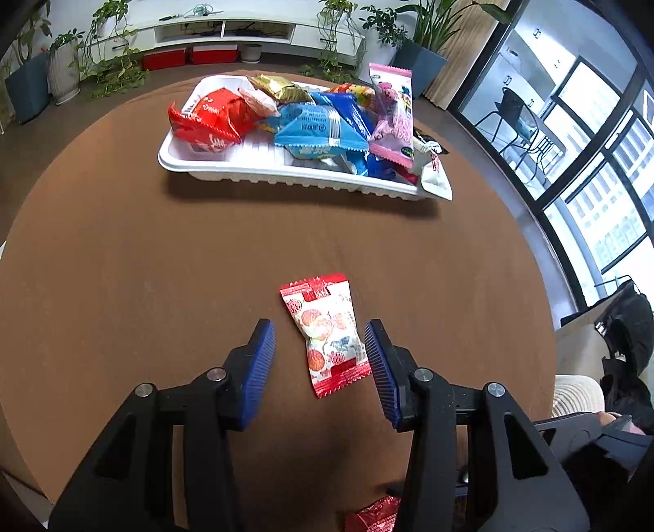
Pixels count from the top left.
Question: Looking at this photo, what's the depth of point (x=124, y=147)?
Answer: 21.5 cm

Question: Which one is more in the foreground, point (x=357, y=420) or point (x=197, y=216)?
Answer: point (x=357, y=420)

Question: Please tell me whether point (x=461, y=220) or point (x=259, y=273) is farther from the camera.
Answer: point (x=461, y=220)

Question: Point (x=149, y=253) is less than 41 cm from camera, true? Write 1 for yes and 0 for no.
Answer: 1

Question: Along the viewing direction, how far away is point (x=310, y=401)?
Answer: 16.0 cm

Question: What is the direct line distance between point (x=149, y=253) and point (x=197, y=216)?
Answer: 5.7 cm

